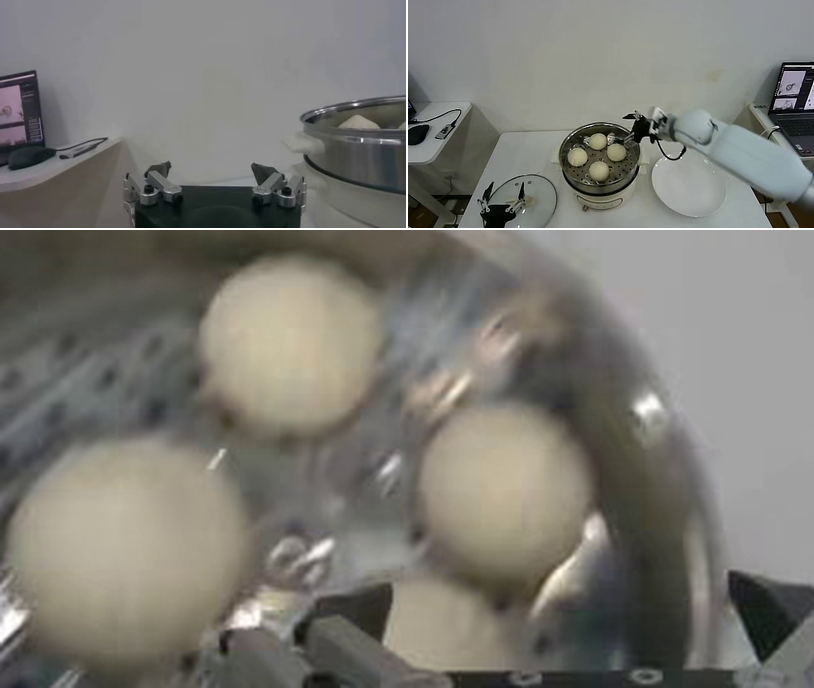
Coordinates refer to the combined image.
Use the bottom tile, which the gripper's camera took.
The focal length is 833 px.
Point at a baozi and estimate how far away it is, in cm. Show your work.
Location: (127, 548)
Edge pixels: (53, 642), (204, 454)
Span in pixels = sqrt((204 - 53)^2 + (642 - 454)^2) = 241 px
Physical span: about 7.4 cm
Distance = focal length * physical span / span in pixels = 833 * 7.4 / 241 = 25.6 cm
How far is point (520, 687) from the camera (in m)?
0.16
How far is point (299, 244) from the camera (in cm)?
37.8
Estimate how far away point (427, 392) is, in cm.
37.4
